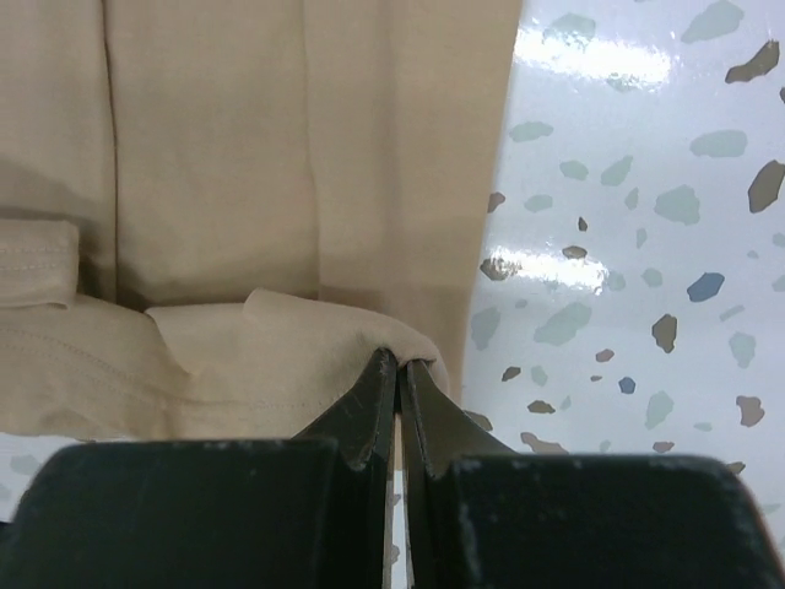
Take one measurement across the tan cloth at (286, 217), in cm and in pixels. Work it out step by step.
Actual size ≈ 18.7 cm
Endpoints: (55, 217), (483, 217)
Size in pixels = 483 - 55 = 428 px
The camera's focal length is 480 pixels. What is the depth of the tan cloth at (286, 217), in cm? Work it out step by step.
Depth = focal length * actual size / size in pixels = 480 * 18.7 / 428 = 21.0 cm
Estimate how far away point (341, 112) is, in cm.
18.8
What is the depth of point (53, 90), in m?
0.190
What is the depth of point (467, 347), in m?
0.229
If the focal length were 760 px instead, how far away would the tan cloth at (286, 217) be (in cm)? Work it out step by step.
Depth = focal length * actual size / size in pixels = 760 * 18.7 / 428 = 33.2 cm
